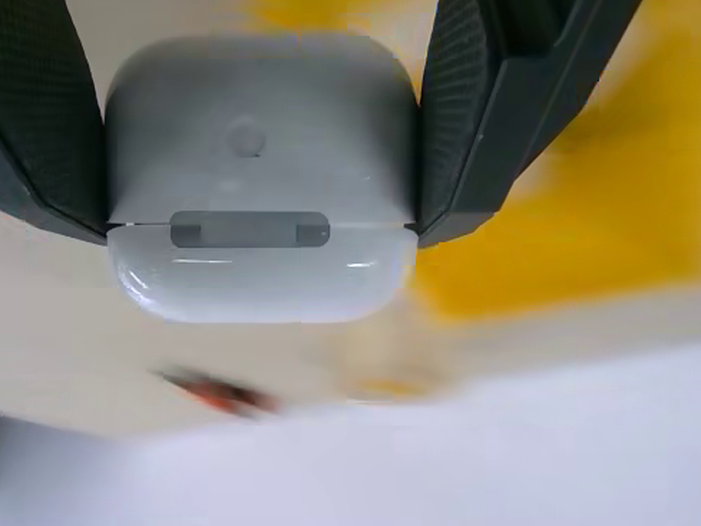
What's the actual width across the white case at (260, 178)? around 0.049 meters
